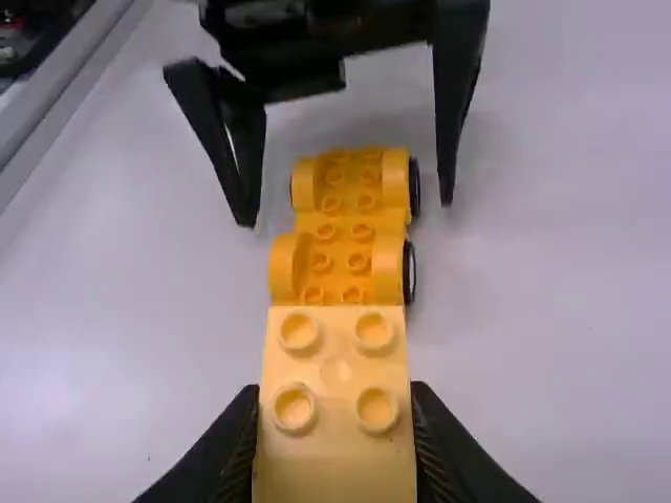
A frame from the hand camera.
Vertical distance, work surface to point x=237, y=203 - 3 cm.
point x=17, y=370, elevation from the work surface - 0 cm.
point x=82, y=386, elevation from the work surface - 0 cm.
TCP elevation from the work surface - 7 cm.
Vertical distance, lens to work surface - 16 cm.
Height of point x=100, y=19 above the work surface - 3 cm.
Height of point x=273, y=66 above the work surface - 6 cm.
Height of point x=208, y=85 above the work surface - 7 cm.
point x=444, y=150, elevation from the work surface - 4 cm.
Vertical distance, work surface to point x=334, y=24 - 8 cm.
